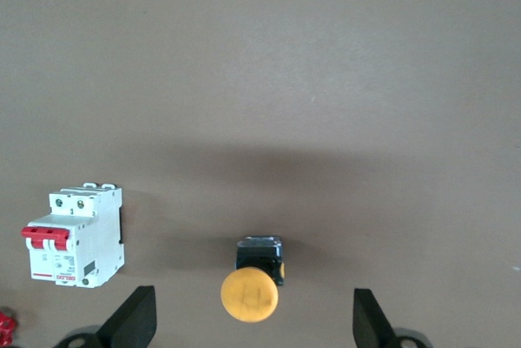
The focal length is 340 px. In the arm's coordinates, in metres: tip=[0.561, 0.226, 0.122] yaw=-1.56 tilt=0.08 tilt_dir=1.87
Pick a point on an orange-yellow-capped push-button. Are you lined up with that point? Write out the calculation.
Orange-yellow-capped push-button: at (252, 284)
Spot straight below the gripper: (277, 221)
Offset right in the picture ≈ -0.012 m
Offset up in the picture ≈ -0.023 m
Picture right, in the arm's axes = (cos(yaw), sin(yaw)) = (cos(-1.56), sin(-1.56)) = (0.011, -1.000)
Picture up, in the arm's axes = (-sin(yaw), cos(yaw)) = (1.000, 0.011)
Move = offset right * picture right + offset up * picture up = -0.012 * (0.011, -1.000) + (-0.023) * (1.000, 0.011) = (-0.023, 0.012) m
Goal = tip + move = (0.561, 0.226) + (-0.023, 0.012) = (0.538, 0.238) m
Distance to move = sqrt((-0.023)^2 + 0.012^2) = 0.026 m
Lined up (within 0.02 m)? 0.026 >= 0.02, so no
